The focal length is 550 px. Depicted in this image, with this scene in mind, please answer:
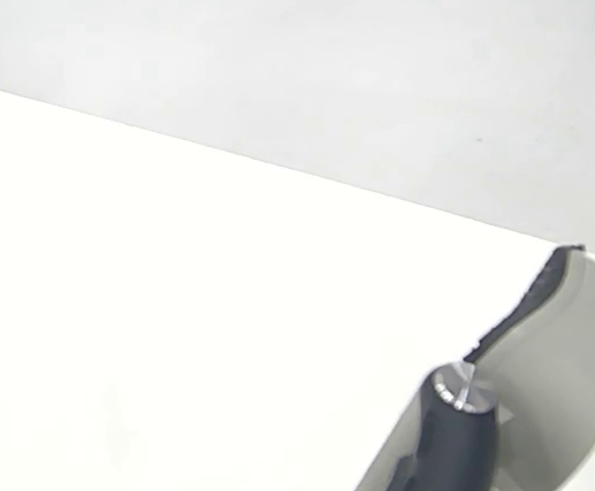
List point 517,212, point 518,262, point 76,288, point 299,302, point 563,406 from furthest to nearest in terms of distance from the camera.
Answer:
point 517,212, point 76,288, point 299,302, point 518,262, point 563,406

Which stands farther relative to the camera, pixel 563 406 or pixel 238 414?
pixel 238 414

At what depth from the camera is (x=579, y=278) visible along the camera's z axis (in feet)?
0.302

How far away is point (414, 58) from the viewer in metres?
1.251

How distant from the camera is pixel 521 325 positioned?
89mm

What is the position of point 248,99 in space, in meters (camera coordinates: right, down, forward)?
(-0.133, -0.376, 1.382)

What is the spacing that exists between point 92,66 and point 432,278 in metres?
1.777

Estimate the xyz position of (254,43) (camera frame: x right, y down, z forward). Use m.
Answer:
(-0.124, -0.563, 1.491)

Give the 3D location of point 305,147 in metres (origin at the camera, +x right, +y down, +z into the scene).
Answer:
(0.008, -0.221, 1.234)

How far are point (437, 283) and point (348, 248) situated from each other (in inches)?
2.04

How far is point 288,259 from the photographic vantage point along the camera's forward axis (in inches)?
12.70

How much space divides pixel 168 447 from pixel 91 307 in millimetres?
122

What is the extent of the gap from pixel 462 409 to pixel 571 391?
16 millimetres

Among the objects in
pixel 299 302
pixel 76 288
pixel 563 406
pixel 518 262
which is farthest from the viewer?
pixel 76 288

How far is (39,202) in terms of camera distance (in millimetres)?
446

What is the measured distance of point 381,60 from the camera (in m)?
1.282

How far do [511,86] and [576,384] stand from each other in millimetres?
1142

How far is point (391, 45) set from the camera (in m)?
1.298

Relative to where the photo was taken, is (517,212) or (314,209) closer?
(314,209)

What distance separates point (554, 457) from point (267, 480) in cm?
20.6

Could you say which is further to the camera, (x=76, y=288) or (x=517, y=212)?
(x=517, y=212)

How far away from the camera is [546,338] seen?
3.45 inches

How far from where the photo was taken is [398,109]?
1.194 metres
